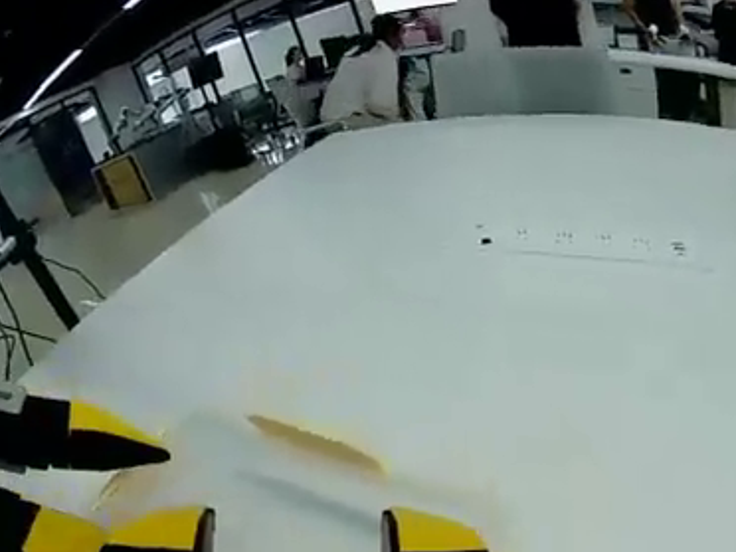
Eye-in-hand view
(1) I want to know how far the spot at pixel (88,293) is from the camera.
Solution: about 230.3 centimeters
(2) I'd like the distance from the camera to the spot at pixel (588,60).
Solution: about 74.7 centimeters
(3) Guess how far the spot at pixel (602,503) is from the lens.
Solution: about 16.8 centimeters
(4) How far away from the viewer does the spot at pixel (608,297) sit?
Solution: about 30.2 centimeters
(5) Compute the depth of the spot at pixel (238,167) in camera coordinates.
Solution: about 415.8 centimeters
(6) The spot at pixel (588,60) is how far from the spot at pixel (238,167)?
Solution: about 394.2 centimeters
